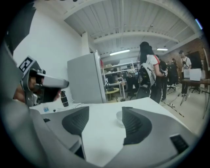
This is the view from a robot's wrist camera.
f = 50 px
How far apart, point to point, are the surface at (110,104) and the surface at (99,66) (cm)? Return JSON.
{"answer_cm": 51}
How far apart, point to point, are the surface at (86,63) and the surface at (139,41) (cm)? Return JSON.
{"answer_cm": 339}
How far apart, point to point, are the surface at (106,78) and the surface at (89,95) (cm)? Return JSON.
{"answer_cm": 284}
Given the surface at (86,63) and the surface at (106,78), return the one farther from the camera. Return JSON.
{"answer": "surface at (106,78)"}
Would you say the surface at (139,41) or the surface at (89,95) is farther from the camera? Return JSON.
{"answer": "surface at (139,41)"}
